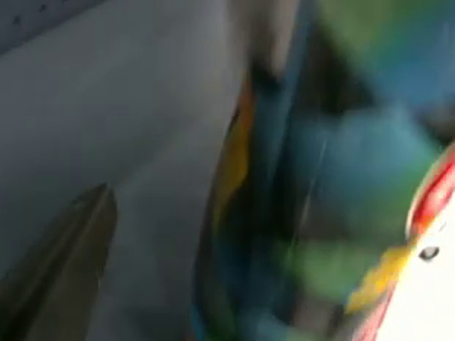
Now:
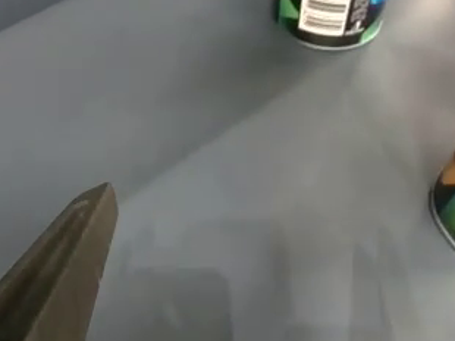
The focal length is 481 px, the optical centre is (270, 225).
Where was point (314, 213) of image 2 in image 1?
out of view
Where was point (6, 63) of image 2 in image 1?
out of view
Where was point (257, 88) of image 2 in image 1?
out of view
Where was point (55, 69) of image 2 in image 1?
out of view
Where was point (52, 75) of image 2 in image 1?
out of view
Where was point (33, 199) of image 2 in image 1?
out of view
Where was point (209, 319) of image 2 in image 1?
out of view
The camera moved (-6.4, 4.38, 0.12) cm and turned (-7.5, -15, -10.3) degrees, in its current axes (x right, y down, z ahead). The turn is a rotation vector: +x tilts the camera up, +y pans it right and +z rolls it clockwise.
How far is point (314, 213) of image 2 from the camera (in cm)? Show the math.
Match in image 1: out of view, so can't triangulate
Depth ≈ 21.9 cm
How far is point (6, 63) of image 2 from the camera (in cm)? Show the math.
Match in image 1: out of view, so can't triangulate
Depth ≈ 25.8 cm
